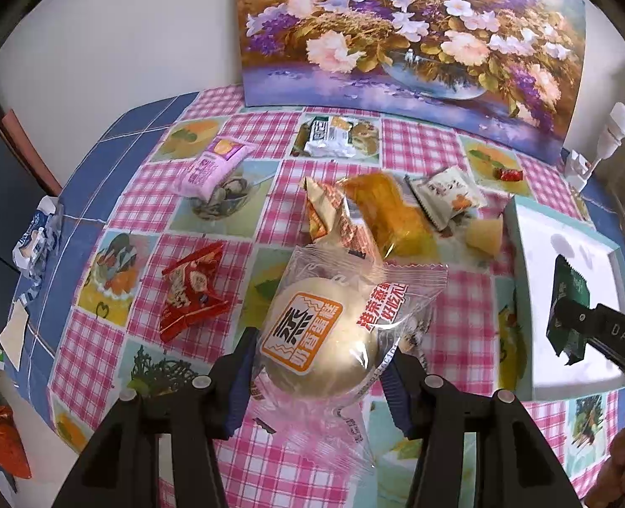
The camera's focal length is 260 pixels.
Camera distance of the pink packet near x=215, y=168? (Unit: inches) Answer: About 10.8 inches from the camera.
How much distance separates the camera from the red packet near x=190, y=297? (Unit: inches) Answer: Estimated at 7.4 inches.
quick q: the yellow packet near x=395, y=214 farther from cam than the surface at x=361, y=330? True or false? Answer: true
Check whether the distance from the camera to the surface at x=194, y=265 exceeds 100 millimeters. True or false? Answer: true
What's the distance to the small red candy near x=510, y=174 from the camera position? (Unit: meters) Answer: 0.269 meters.
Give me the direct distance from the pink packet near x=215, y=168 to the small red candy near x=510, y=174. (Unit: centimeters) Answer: Around 39.1 centimeters, point to point.
